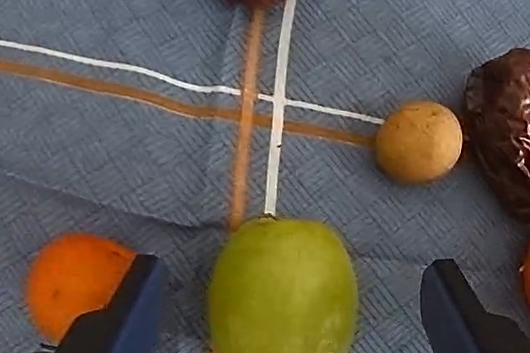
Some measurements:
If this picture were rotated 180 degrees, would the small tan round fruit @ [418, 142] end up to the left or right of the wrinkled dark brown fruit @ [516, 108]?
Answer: right
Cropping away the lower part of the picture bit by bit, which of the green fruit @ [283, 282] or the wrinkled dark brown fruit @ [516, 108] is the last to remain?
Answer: the wrinkled dark brown fruit
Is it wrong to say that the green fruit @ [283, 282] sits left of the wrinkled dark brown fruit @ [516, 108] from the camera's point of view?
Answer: no
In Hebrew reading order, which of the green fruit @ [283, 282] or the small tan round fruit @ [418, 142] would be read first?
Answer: the small tan round fruit
